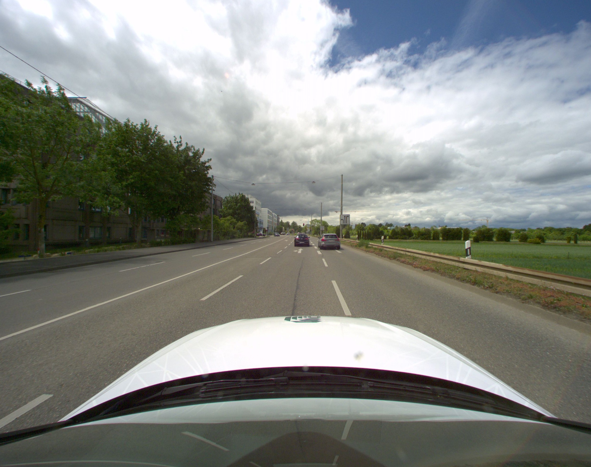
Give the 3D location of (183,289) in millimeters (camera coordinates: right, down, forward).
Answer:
(-3200, 1556, 6082)

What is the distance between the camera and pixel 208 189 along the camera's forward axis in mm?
33317

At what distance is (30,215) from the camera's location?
23.0 m

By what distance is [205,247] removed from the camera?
80.7 ft

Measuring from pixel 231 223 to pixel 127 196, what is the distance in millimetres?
24312

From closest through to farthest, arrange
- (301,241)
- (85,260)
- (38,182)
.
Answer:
(85,260)
(38,182)
(301,241)

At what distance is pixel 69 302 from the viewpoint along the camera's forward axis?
5075 millimetres

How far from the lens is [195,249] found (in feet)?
71.7

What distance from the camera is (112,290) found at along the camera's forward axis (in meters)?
6.08

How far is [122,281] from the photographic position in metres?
7.26

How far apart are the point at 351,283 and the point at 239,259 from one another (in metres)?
8.08

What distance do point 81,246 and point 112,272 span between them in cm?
2666

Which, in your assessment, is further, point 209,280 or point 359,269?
point 359,269

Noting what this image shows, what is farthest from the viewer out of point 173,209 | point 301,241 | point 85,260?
point 173,209

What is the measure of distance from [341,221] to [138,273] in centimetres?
2819

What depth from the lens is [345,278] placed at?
7271 mm

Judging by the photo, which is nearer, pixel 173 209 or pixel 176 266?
pixel 176 266

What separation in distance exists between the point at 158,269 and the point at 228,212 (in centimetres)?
5276

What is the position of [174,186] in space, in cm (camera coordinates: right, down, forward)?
(-1486, -537, 2615)

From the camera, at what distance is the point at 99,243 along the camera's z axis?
29936 millimetres

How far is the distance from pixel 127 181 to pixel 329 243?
67.1 feet

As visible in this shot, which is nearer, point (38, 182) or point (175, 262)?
point (175, 262)

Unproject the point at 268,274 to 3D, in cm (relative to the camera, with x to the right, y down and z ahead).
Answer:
(-116, 155, 817)
